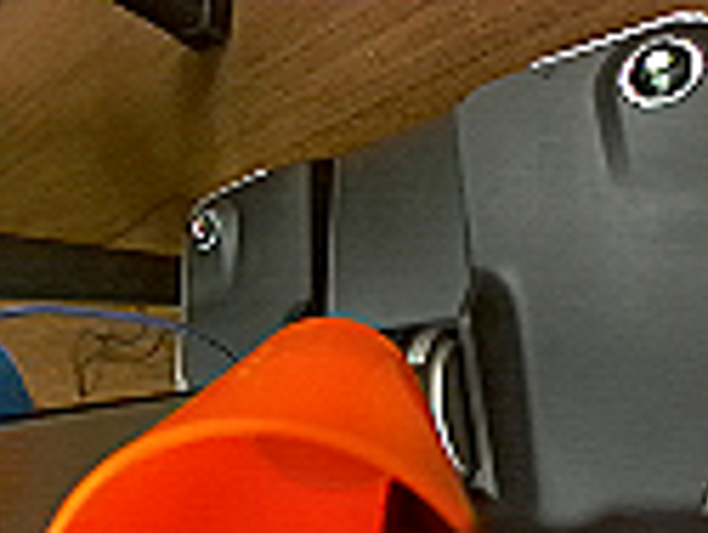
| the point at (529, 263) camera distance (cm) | 44.0 |
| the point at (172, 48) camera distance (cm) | 107.3 |
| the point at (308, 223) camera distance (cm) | 61.1 |
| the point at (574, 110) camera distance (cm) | 44.8 |
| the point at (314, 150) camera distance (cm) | 87.6 |
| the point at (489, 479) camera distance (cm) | 40.0 |
